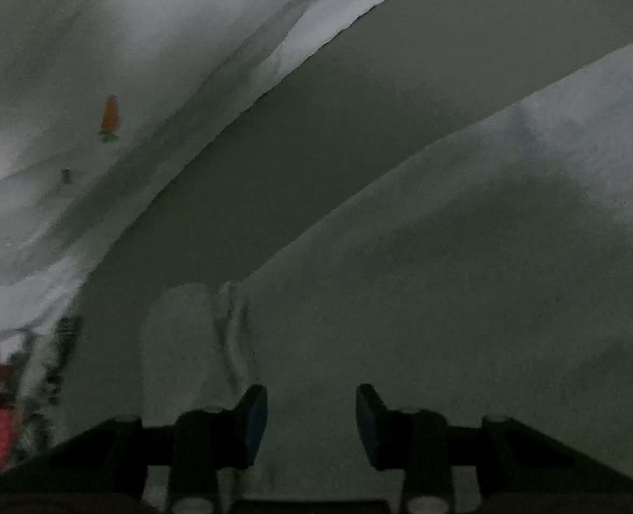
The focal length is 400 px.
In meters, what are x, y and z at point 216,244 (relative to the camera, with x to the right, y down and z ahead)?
(-0.091, -0.012, 0.355)

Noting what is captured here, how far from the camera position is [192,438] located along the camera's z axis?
0.077 m

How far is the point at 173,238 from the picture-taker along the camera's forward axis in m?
0.437

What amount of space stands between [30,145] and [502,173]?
0.611m

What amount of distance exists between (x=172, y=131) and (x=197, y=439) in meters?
0.535

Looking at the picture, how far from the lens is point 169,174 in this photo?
574 millimetres

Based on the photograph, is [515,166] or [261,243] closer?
[515,166]

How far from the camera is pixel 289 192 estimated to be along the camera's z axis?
31.5 centimetres

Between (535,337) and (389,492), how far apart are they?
86 millimetres

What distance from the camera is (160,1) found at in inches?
15.28

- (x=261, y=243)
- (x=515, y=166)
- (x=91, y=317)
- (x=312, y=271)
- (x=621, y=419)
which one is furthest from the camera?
(x=91, y=317)

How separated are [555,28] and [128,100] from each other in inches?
19.79

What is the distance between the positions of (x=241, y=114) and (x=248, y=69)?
7.0 centimetres

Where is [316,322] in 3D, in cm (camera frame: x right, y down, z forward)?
(0.0, 3.8, 22.8)

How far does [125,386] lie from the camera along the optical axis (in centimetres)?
35.8

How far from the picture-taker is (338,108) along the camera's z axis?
1.089 ft

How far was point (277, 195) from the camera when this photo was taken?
12.76 inches

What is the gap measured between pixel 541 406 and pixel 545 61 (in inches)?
8.18

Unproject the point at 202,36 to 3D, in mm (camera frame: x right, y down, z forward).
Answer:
(-144, -286, 440)

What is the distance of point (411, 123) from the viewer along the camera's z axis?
257 millimetres

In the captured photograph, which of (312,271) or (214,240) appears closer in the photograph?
(312,271)

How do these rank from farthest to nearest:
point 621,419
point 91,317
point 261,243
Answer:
point 91,317 > point 261,243 > point 621,419

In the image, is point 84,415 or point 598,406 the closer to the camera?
point 598,406
